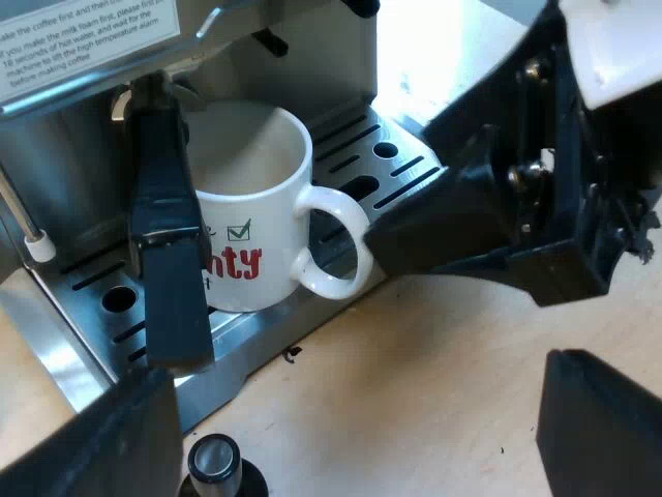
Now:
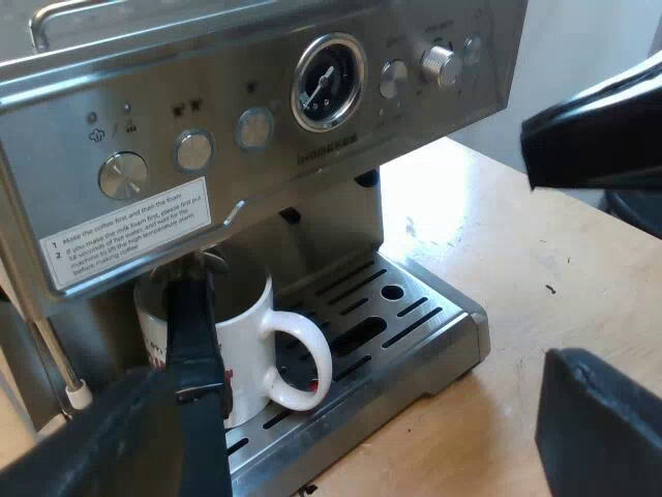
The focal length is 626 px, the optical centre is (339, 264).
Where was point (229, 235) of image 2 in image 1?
[203, 53]
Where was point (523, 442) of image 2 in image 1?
[516, 308]
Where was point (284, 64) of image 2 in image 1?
out of view
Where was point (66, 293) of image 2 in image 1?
[4, 110]
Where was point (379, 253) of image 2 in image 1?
[371, 107]
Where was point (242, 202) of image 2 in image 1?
[218, 10]
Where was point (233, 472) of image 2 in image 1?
[214, 331]
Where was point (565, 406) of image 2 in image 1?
on the gripper
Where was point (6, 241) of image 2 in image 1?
out of view
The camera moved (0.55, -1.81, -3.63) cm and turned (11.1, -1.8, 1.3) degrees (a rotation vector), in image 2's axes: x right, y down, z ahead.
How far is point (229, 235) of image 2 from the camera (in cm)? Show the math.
Match in image 1: (203, 53)
Lens distortion: small
Corrected for the turn = (203, 53) rotated by (-11.1, 1.8, -1.3) degrees = (226, 185)
Shift in y = 185 - 235 = -50 px
Pixels from centre = 185 - 264 = -79 px
Depth = (focal length * move down - pixels from centre * move ahead) / shift = (626 * (-1.81) - (-79) * (-3.63)) / (-50) = (-1133.06 - 286.77) / (-50) = -1419.83 / (-50) = 28.4 cm
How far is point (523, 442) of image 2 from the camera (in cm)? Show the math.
Match in image 1: (516, 308)
Lens distortion: small
Corrected for the turn = (516, 308) rotated by (-11.1, 1.8, -1.3) degrees = (546, 430)
Shift in x = 546 - 523 = 23 px
Pixels from centre = 546 - 339 = 207 px
Depth = (focal length * move right - pixels from centre * move ahead) / shift = (626 * 0.55 - 207 * (-3.63)) / 23 = (344.3 - (-751.41)) / 23 = 1095.71 / 23 = 47.6 cm
